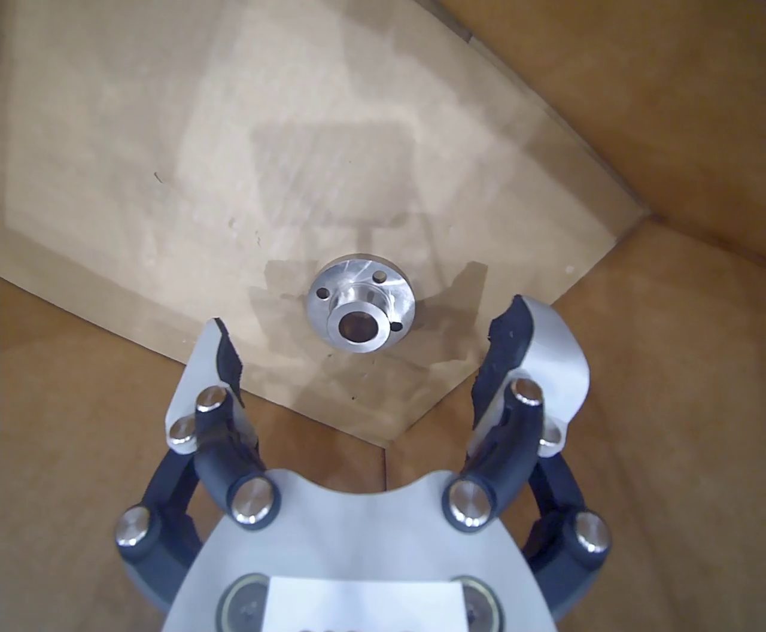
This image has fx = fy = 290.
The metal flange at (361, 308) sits 138 mm from the camera.
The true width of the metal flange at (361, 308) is 56 mm.
